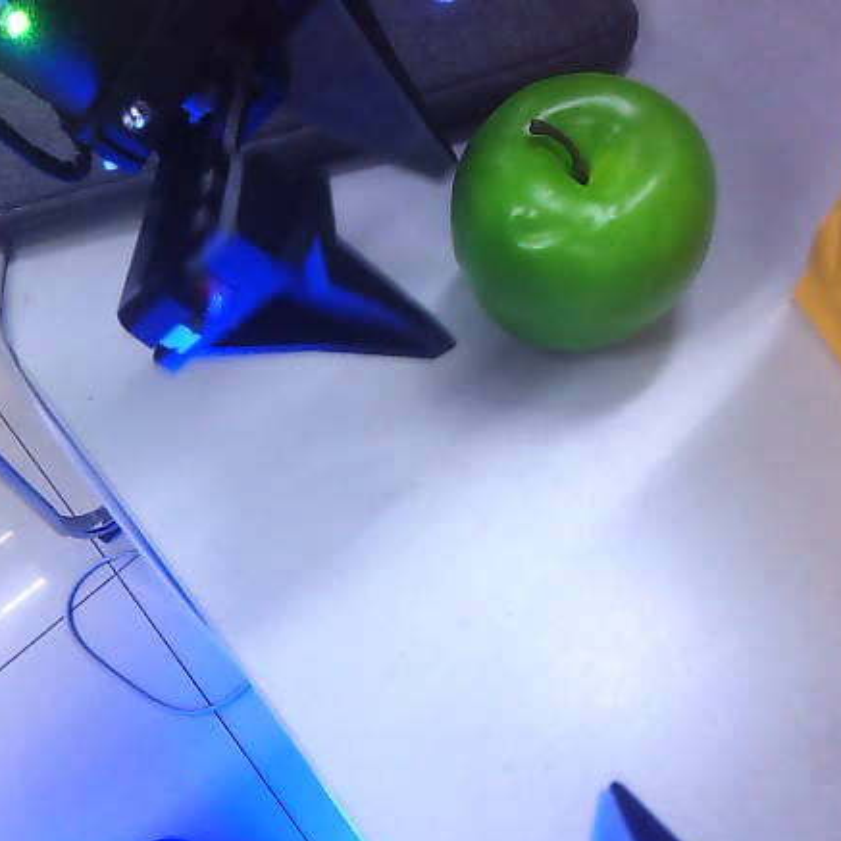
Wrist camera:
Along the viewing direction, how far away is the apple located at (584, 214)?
248 mm
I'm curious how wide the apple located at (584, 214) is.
76 mm
